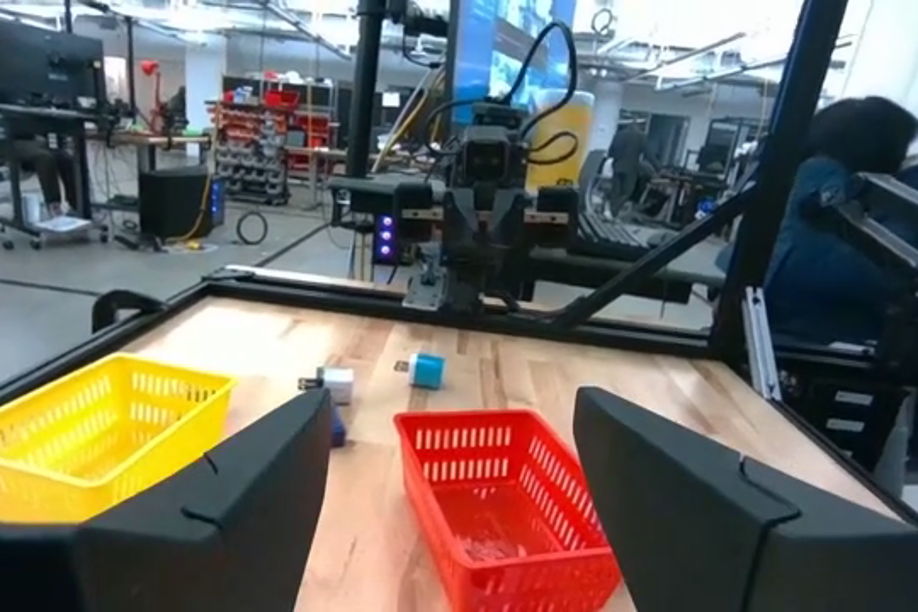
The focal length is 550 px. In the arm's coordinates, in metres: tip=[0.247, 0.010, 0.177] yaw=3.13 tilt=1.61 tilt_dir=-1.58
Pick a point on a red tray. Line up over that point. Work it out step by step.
Red tray: pixel (495, 483)
Going straight down, the gripper lands: below the picture
Offset right in the picture: about 0.071 m
Offset up in the picture: about 0.255 m
Picture right, in the arm's axes = (cos(yaw), sin(yaw)) = (cos(3.13), sin(3.13)) = (-1.000, 0.012)
Picture up, in the arm's axes = (-sin(yaw), cos(yaw)) = (-0.012, -1.000)
Move = offset right * picture right + offset up * picture up = 0.071 * (-1.000, 0.012) + 0.255 * (-0.012, -1.000) = (-0.074, -0.254) m
Target = tip + move = (0.247, 0.010) + (-0.074, -0.254) = (0.173, -0.244) m
Distance to move = sqrt((-0.074)^2 + (-0.254)^2) = 0.265 m
Lined up to begin with (within 0.02 m)? 0.265 >= 0.02, so no
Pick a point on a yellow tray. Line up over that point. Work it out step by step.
Yellow tray: pixel (87, 441)
Going straight down, the gripper lands: below the picture
Offset right in the picture: about -0.235 m
Offset up in the picture: about 0.261 m
Picture right, in the arm's axes = (cos(yaw), sin(yaw)) = (cos(3.13), sin(3.13)) = (-1.000, 0.012)
Picture up, in the arm's axes = (-sin(yaw), cos(yaw)) = (-0.012, -1.000)
Move = offset right * picture right + offset up * picture up = -0.235 * (-1.000, 0.012) + 0.261 * (-0.012, -1.000) = (0.232, -0.264) m
Target = tip + move = (0.247, 0.010) + (0.232, -0.264) = (0.479, -0.254) m
Distance to move = sqrt(0.232^2 + (-0.264)^2) = 0.351 m
Lined up to begin with (within 0.02 m)? 0.351 >= 0.02, so no
